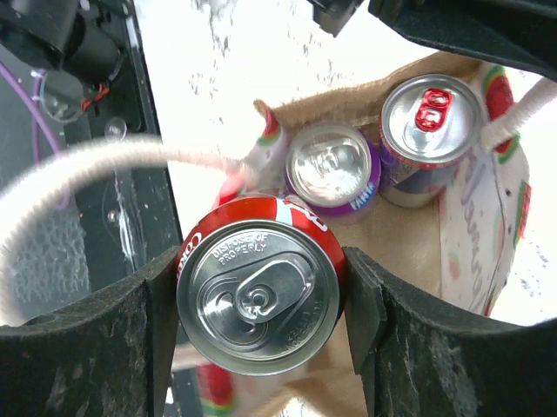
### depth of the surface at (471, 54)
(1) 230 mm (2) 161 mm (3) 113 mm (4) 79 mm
(3) 113 mm

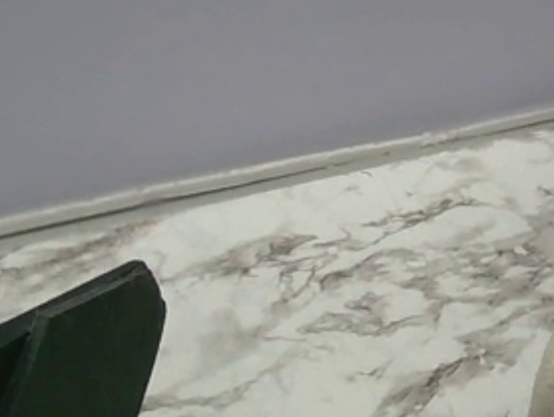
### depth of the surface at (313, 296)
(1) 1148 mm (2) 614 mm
(2) 614 mm

